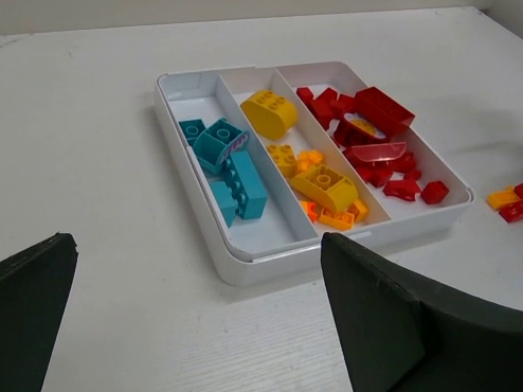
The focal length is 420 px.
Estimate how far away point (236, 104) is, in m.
0.477
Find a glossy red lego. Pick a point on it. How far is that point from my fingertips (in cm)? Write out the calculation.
Where the fingertips would meet: at (195, 242), depth ~ 14.9 cm
Glossy red lego: at (379, 108), depth ~ 46.5 cm
Ahead = object depth - fingertip depth = 46.5 - 14.9 = 31.6 cm
Right of the fingertips ~ 19.5 cm
Down from the fingertips ~ -11.6 cm
Distance = sqrt(ahead**2 + right**2 + down**2) = sqrt(31.6**2 + 19.5**2 + (-11.6)**2) = 38.9 cm
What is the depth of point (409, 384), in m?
0.085
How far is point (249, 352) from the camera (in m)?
0.328
